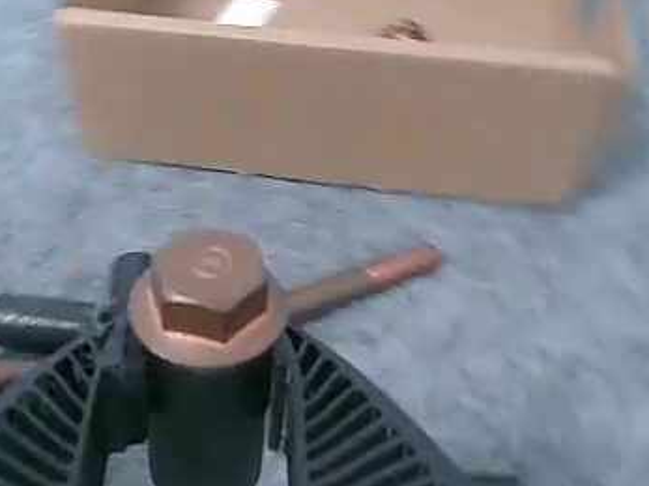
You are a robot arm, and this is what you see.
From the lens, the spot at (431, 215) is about 12.4 inches away.
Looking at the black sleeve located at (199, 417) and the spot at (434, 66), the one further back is the spot at (434, 66).
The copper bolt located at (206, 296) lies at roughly 4.2 inches from the camera.
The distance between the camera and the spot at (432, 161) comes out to 11.8 inches.
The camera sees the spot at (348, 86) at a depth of 10.9 inches.
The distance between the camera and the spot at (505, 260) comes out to 11.9 inches.
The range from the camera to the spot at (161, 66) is 11.3 inches.
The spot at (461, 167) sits 11.8 inches from the camera.
